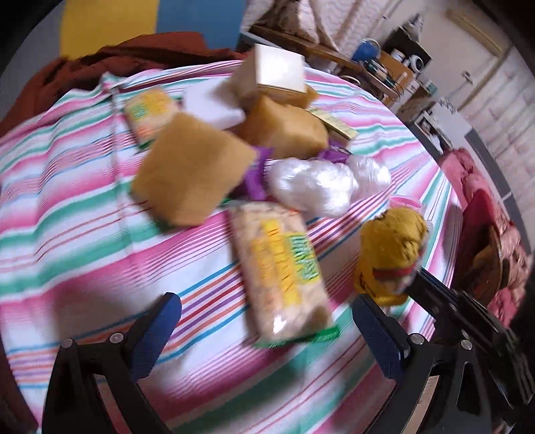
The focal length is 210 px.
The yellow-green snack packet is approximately 53 mm in width.
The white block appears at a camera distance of 181 mm.
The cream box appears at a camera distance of 148 mm.
